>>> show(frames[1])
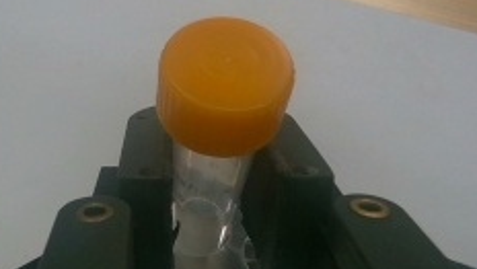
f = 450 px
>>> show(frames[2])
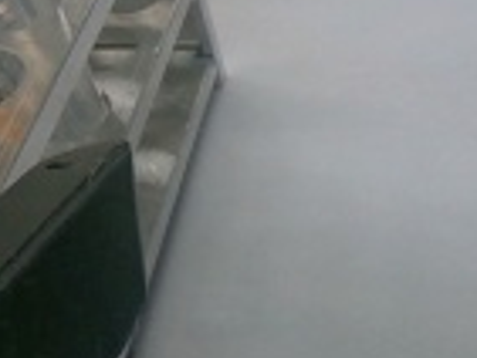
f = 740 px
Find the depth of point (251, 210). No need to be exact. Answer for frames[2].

8 inches

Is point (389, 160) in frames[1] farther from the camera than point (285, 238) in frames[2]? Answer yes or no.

Yes

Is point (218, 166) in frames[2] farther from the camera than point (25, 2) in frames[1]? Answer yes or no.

No

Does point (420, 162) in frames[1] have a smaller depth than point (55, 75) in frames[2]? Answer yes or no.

No

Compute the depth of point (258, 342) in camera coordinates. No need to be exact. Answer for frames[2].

7 inches

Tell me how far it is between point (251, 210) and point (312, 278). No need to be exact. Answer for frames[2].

1 inch

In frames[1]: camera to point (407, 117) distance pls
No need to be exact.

10 inches

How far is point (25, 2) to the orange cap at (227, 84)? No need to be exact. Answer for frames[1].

10 inches

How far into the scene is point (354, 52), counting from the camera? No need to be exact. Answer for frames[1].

11 inches

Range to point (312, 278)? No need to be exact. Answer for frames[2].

7 inches

